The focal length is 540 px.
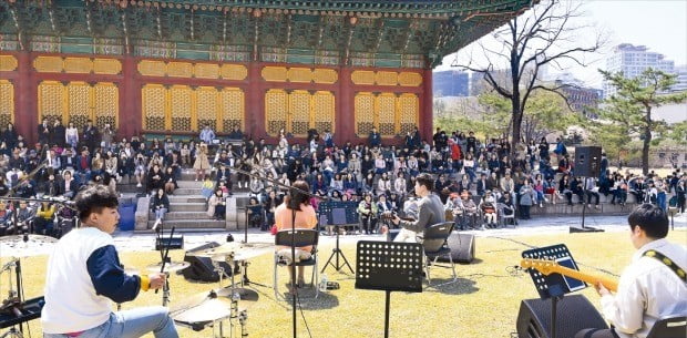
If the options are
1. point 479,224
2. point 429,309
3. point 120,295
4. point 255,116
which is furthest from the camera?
point 255,116

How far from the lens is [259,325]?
6387mm

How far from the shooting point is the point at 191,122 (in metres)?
20.5

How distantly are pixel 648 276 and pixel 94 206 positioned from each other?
3.78 metres

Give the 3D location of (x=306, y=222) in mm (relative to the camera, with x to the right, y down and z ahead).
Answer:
(-551, 790, 8008)

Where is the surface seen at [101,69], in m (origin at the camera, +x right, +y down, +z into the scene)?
(-8.73, -3.59, 19.44)

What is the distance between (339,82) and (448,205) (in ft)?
23.2

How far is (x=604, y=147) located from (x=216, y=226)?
2747 cm

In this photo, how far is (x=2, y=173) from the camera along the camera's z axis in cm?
1623

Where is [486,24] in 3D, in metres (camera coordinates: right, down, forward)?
(5.53, -5.55, 20.78)

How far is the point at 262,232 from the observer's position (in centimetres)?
1555

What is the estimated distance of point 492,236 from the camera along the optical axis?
1420 cm

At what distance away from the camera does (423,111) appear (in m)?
22.2

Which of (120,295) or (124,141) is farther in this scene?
(124,141)

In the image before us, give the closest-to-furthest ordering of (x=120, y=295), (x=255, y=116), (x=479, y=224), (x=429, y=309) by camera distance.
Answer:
(x=120, y=295), (x=429, y=309), (x=479, y=224), (x=255, y=116)

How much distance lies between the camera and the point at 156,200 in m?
15.9

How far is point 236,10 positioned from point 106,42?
200 inches

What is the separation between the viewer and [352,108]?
21.5 metres

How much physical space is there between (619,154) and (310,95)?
26.5 meters

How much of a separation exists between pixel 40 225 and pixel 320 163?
8910 mm

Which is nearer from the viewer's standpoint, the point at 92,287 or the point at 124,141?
the point at 92,287

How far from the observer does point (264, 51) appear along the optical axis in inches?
804

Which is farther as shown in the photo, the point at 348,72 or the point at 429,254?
the point at 348,72
